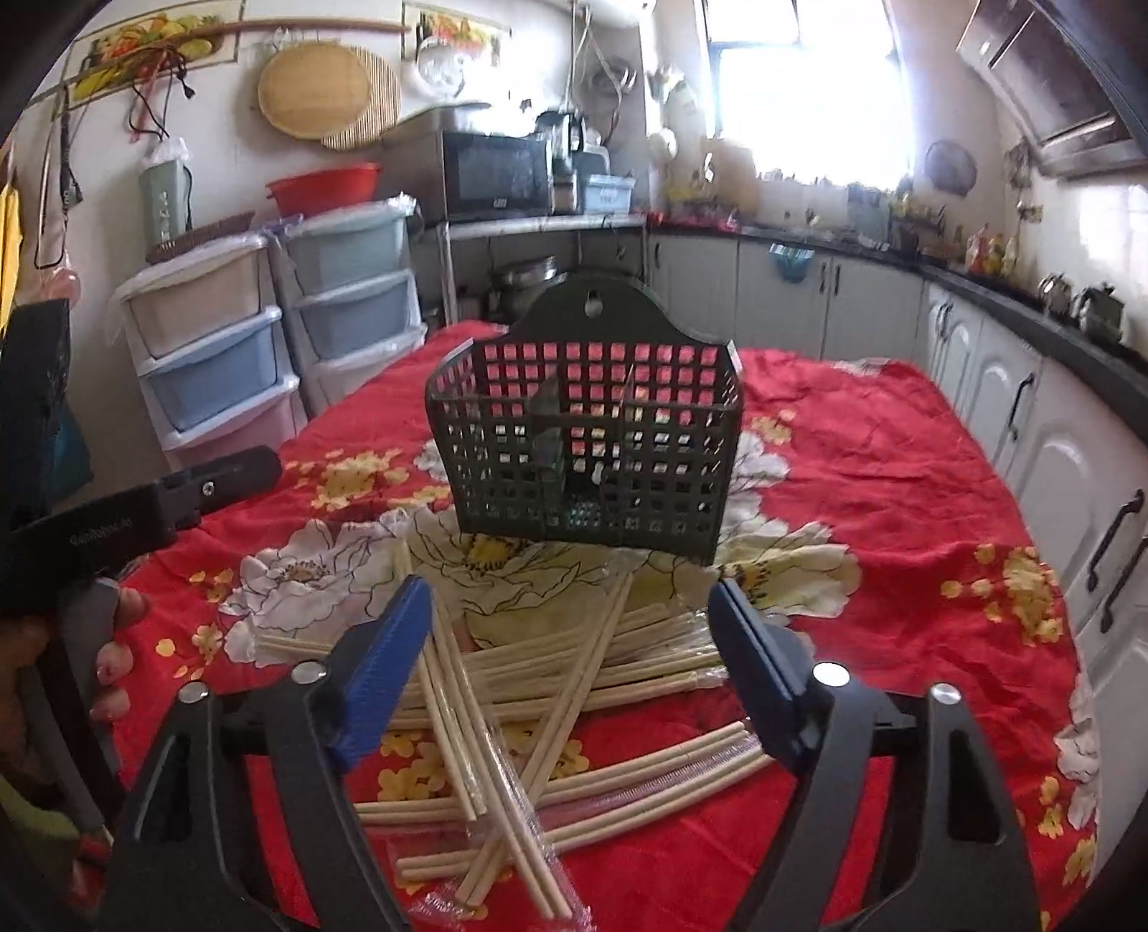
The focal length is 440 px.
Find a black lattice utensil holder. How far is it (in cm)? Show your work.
Location: (595, 444)
Endpoints: (564, 540), (600, 279)
Size in the image = √((600 - 564)² + (540 - 279)²) = 263 px
Actual size ≈ 16.8 cm
Depth = focal length × actual size / size in the image = 440 × 16.8 / 263 = 28.1 cm
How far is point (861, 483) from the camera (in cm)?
30.9
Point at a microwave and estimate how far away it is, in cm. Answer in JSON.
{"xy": [494, 175], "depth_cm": 101.2}
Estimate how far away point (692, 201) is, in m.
1.978
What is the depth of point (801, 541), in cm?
25.8
